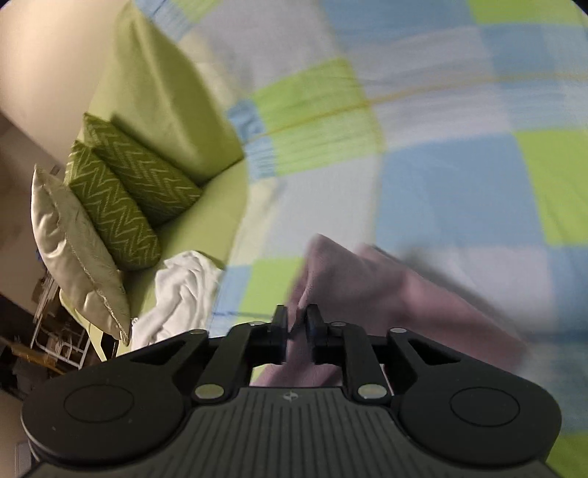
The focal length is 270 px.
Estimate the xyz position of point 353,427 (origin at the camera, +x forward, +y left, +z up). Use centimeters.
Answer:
(4.8, -1.3, -3.7)

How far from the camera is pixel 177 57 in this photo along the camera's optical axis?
372 millimetres

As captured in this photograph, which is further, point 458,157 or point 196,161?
point 196,161

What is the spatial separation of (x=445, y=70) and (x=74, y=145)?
73.3cm

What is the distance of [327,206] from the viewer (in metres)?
0.349

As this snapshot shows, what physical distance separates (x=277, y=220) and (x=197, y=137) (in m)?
0.310

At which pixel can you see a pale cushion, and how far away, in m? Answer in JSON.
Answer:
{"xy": [74, 250], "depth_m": 0.467}

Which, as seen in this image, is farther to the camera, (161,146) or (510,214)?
(161,146)

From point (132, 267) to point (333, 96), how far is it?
0.617 m

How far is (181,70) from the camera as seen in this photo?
39.8 cm

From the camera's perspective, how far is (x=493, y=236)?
7.73 inches

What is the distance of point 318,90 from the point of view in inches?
13.20

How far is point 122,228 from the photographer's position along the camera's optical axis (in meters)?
0.583

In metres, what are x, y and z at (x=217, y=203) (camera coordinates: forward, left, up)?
(0.599, 0.163, 0.103)

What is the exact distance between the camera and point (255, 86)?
362 mm

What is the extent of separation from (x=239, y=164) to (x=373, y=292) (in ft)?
1.792

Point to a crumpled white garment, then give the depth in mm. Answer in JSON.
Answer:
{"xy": [183, 290], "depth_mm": 472}

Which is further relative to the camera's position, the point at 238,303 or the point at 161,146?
the point at 161,146

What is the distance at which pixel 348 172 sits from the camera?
1.162 ft
